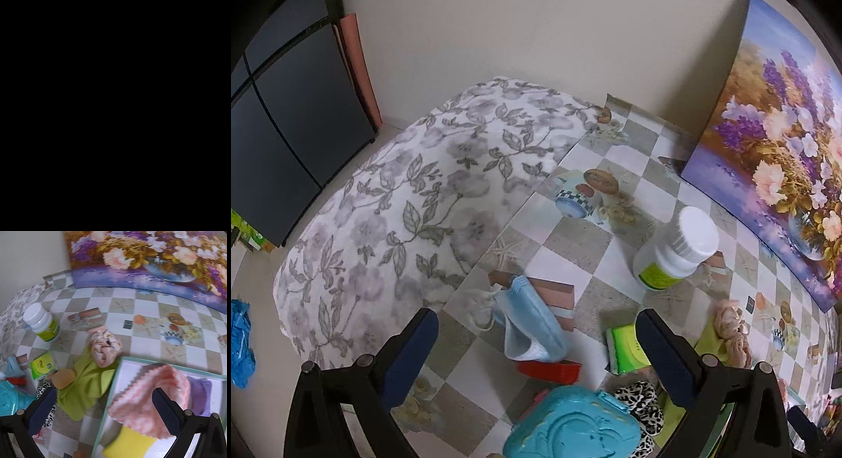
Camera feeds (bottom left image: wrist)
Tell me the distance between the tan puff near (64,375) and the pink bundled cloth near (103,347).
9.6 cm
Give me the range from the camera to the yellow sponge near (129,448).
12.6 cm
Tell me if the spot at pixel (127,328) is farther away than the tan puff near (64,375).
Yes
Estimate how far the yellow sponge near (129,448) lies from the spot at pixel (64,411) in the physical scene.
14.7 cm
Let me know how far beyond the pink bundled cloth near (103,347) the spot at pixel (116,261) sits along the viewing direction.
6.9 cm
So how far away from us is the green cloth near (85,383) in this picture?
20.9 cm
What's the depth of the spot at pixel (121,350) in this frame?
23.2 cm
